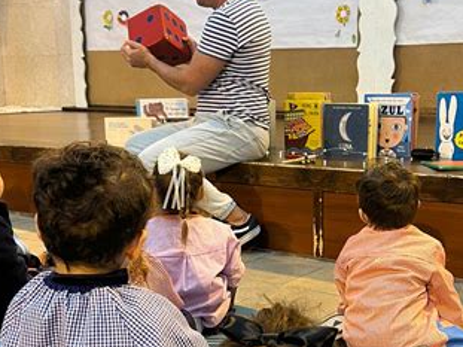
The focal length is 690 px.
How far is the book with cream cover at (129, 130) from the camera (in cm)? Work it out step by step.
Edge pixels: (103, 125), (155, 124)
True size ≈ 26.7 cm
Size in pixels = sqrt((155 - 103)^2 + (125 - 124)^2) = 52 px
Distance from the camera = focal length * true size / size in pixels = 690 * 26.7 / 52 = 354.3 cm
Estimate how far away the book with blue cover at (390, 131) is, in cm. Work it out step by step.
Edge pixels: (402, 93), (402, 161)
True size ≈ 30.3 cm
Size in pixels = 161 - 93 = 68 px
Distance from the camera = focal length * true size / size in pixels = 690 * 30.3 / 68 = 307.5 cm
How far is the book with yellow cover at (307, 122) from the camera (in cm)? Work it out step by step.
Edge pixels: (308, 91), (309, 152)
True size ≈ 28.9 cm
Size in pixels = sqrt((309 - 308)^2 + (152 - 91)^2) = 61 px
Distance from the camera = focal length * true size / size in pixels = 690 * 28.9 / 61 = 326.9 cm
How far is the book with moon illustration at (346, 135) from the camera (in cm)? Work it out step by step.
Edge pixels: (351, 103), (351, 159)
True size ≈ 25.6 cm
Size in pixels = 159 - 103 = 56 px
Distance from the camera = focal length * true size / size in pixels = 690 * 25.6 / 56 = 315.4 cm
